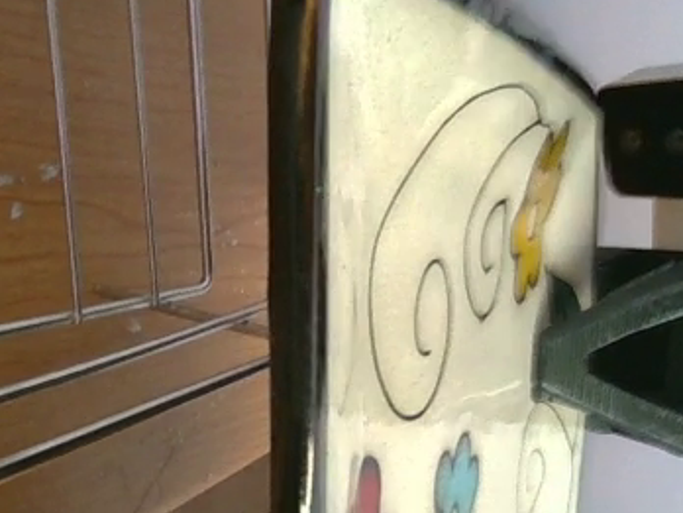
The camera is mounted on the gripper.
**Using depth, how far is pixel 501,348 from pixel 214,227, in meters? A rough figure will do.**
0.15 meters

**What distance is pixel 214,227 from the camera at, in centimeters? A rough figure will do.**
29 centimeters

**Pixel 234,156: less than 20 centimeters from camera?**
no

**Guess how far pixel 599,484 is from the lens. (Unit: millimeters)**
761 millimeters

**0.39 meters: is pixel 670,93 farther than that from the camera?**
no

